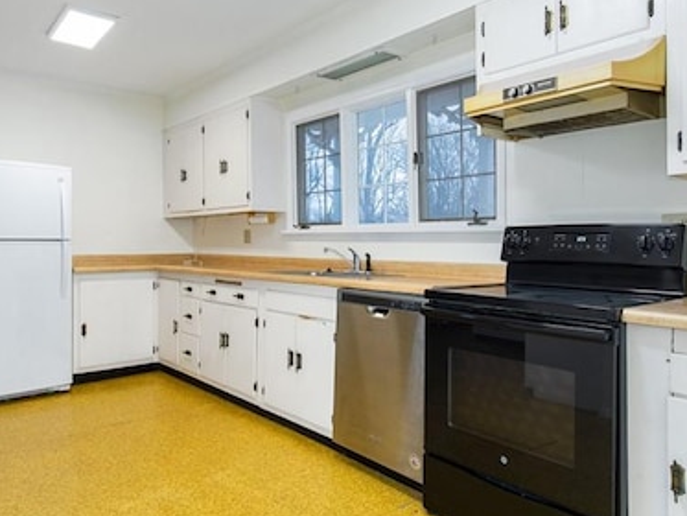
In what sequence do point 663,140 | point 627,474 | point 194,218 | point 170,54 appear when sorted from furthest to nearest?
point 194,218 > point 170,54 > point 663,140 > point 627,474

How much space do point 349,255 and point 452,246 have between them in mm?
870

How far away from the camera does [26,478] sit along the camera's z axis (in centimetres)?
275

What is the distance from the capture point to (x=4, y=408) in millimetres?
3908

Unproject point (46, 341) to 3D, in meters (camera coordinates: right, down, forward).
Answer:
(-2.17, 0.61, 4.14)

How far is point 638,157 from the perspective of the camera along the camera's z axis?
231 centimetres

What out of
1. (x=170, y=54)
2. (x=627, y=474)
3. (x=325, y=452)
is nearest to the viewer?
(x=627, y=474)

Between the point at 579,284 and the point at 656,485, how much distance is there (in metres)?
0.85

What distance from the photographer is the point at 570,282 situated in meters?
2.41

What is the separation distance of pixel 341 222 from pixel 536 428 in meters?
2.21

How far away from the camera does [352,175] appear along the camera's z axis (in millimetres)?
3782

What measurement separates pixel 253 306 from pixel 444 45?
6.39ft

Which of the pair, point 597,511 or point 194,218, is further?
point 194,218

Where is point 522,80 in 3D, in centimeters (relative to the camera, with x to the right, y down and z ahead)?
(69, -69, 217)

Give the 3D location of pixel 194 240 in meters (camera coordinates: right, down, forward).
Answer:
(-1.48, -0.18, 5.61)

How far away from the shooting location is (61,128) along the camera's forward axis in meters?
4.87

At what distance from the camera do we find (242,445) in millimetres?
3186

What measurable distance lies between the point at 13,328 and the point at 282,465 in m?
2.36

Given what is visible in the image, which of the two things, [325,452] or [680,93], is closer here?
[680,93]

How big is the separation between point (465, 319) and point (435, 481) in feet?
2.30

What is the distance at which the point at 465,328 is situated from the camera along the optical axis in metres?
2.21

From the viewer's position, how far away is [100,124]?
5097mm

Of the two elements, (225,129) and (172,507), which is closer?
(172,507)
